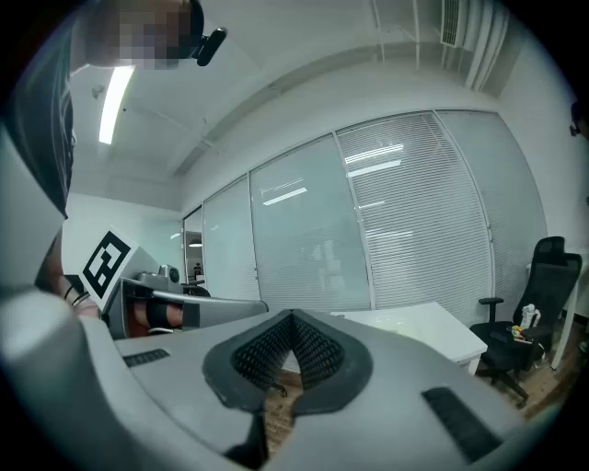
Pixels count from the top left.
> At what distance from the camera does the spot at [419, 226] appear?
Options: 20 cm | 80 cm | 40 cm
80 cm
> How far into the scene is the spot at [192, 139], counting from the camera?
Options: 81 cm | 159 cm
159 cm
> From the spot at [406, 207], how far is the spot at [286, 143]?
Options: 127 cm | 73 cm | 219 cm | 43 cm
127 cm
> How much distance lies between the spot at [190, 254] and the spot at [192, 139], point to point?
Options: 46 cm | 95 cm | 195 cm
195 cm
